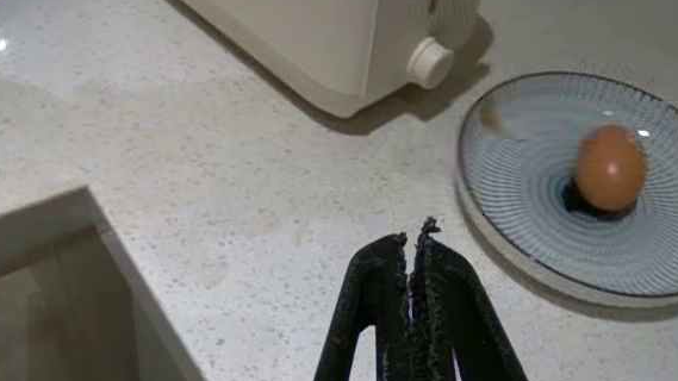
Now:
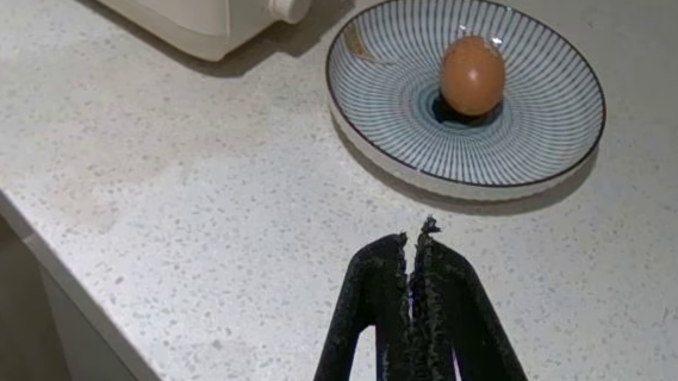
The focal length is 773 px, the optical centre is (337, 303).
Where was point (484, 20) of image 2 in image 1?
[633, 109]
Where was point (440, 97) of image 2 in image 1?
[572, 184]
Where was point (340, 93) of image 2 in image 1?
[468, 167]
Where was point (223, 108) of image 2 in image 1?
[345, 168]
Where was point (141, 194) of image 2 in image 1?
[252, 251]
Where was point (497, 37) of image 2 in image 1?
[644, 130]
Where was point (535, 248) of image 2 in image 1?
[657, 363]
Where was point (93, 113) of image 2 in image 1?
[213, 158]
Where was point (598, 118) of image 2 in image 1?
out of view
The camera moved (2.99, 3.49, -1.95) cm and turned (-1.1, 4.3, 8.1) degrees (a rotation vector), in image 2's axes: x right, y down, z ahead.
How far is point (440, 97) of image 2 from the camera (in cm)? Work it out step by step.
In image 1: (572, 184)
Lens distortion: small
Corrected for the turn = (572, 184) rotated by (1.1, -4.3, -8.1) degrees = (491, 144)
Shift in x = 491 - 440 = 51 px
Pixels from centre = 491 - 337 = 154 px
Depth = (focal length * move right - pixels from centre * move ahead) / shift = (773 * 2.99 - 154 * (-1.95)) / 51 = (2311.27 - (-300.3)) / 51 = 2611.57 / 51 = 51.2 cm
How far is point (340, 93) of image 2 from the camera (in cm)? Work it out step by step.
In image 1: (468, 167)
Lens distortion: small
Corrected for the turn = (468, 167) rotated by (1.1, -4.3, -8.1) degrees = (388, 140)
Shift in x = 388 - 340 = 48 px
Pixels from centre = 388 - 337 = 51 px
Depth = (focal length * move right - pixels from centre * move ahead) / shift = (773 * 2.99 - 51 * (-1.95)) / 48 = (2311.27 - (-99.45)) / 48 = 2410.72 / 48 = 50.2 cm
